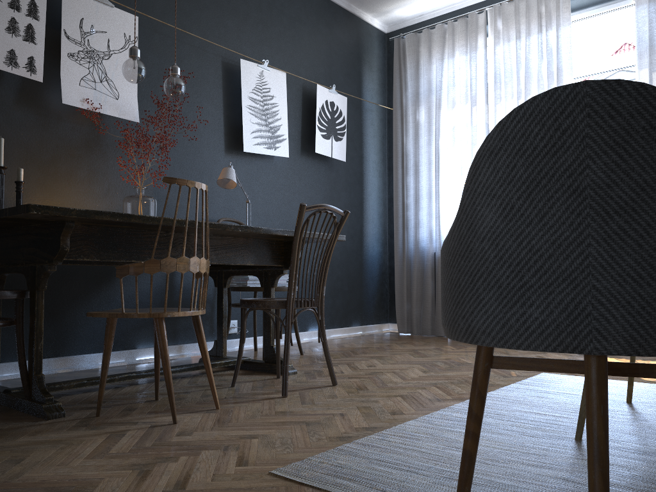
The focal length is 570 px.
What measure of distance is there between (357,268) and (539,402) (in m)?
3.01

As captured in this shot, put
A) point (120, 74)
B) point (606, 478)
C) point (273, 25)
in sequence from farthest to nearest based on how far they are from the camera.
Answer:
1. point (273, 25)
2. point (120, 74)
3. point (606, 478)

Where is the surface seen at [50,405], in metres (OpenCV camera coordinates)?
(-0.99, 0.53, 2.01)

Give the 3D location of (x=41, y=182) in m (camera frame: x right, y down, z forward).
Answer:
(-1.52, -0.38, 3.02)

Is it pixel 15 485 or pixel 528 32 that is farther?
pixel 528 32

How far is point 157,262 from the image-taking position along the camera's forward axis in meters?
1.96

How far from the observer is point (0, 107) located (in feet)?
9.41

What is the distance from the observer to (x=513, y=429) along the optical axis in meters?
1.83

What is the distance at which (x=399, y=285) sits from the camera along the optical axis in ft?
17.2

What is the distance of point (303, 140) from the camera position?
4.65 m

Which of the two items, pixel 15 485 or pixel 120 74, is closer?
pixel 15 485

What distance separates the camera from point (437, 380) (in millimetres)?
2749

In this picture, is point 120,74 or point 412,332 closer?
point 120,74

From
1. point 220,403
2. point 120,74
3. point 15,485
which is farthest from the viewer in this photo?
point 120,74

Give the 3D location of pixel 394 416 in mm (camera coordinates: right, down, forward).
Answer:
(239, 575, 2030)

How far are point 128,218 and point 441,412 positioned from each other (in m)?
1.33

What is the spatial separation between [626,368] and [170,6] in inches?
139

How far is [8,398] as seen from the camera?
2180mm

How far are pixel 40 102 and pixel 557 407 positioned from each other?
9.53 feet

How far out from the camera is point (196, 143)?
3809 millimetres

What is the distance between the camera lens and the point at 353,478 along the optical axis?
1373 millimetres

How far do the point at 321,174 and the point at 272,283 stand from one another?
6.51 feet

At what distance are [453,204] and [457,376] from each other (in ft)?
7.68
